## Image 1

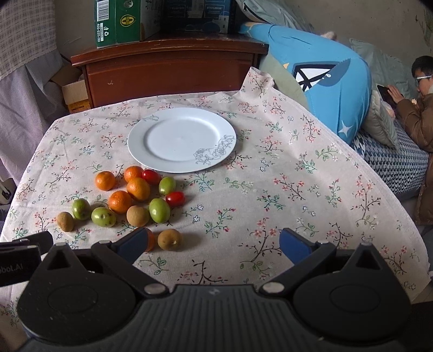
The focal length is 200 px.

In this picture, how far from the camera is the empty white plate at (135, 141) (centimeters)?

About 35.3 centimetres

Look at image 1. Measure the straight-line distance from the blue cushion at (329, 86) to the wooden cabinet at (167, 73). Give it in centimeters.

About 37.4 centimetres

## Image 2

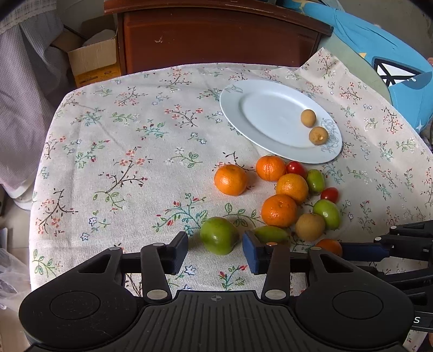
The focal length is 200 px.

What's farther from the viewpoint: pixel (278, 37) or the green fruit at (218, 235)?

Pixel (278, 37)

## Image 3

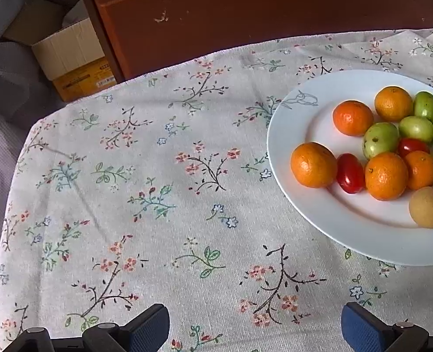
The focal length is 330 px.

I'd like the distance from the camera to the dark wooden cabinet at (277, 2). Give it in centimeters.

About 31.8 centimetres

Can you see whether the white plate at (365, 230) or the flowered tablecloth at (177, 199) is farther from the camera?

The flowered tablecloth

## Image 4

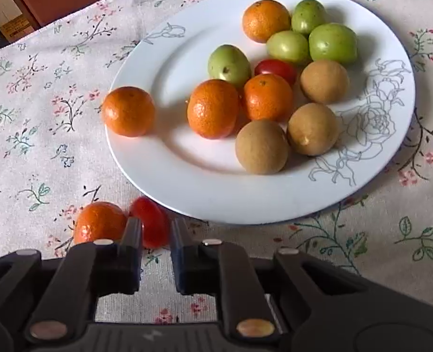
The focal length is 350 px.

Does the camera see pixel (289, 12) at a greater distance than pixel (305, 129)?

Yes

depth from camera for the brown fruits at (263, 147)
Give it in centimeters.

About 17.2 centimetres

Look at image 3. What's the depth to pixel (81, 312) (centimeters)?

About 20.7 centimetres

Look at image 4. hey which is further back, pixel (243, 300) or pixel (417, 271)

Pixel (417, 271)

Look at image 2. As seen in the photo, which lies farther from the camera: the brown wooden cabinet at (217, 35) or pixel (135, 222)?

The brown wooden cabinet at (217, 35)

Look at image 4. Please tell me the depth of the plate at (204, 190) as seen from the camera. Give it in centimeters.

About 18.5 centimetres

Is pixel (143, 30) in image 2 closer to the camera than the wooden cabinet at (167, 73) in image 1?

Yes

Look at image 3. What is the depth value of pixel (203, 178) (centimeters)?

About 26.1 centimetres

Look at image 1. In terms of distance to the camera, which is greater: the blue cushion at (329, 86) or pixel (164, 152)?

Pixel (164, 152)

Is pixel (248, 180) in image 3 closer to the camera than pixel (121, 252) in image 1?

No

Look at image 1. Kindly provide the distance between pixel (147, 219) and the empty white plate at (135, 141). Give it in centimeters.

About 17.6 centimetres

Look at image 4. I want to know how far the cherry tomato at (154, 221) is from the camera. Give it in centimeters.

About 16.9 centimetres

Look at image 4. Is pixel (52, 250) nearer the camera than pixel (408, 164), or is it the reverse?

Pixel (408, 164)

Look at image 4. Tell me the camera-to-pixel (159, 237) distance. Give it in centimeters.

About 17.1 centimetres

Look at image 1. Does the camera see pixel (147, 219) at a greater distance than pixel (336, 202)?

No

